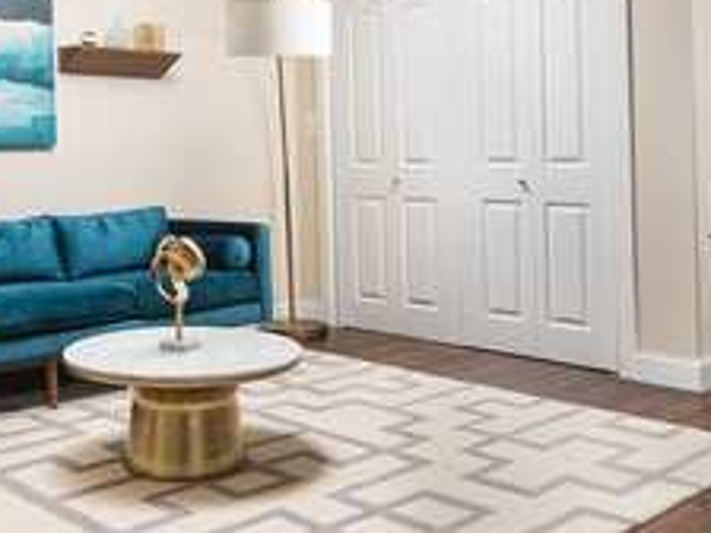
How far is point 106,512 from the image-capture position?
318 cm

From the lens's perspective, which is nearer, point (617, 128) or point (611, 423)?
point (611, 423)

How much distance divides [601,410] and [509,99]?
70.7 inches

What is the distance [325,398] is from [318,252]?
209cm

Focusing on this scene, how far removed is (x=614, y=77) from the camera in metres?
5.15

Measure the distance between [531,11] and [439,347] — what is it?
176 cm

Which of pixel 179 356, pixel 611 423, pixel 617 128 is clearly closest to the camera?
pixel 179 356

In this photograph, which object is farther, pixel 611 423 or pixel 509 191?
pixel 509 191

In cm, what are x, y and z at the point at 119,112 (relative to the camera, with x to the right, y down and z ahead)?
(-126, -81, 580)

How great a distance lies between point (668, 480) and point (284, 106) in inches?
146

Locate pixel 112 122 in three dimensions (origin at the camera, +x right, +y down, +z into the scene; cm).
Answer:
(-129, -75, 577)

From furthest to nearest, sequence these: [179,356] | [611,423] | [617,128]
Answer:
1. [617,128]
2. [611,423]
3. [179,356]

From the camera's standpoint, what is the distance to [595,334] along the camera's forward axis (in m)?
5.33

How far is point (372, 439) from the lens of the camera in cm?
401

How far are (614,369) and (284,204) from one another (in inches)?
91.3

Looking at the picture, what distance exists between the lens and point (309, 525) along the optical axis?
308 cm

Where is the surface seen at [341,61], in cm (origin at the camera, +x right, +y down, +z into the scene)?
(-10, -117, 644)

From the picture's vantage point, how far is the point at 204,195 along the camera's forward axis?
6225 millimetres

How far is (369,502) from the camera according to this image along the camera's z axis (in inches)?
129

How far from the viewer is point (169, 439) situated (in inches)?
138

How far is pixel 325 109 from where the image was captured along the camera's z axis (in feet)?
21.5

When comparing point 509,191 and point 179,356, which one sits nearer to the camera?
point 179,356

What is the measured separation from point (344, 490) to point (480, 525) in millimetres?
493
